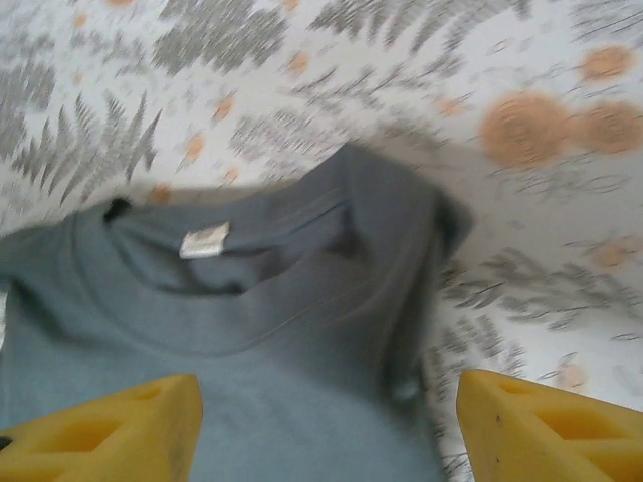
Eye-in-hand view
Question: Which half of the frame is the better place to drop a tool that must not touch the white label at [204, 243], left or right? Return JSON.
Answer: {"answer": "right"}

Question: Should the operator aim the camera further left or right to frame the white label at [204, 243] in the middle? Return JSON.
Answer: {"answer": "left"}

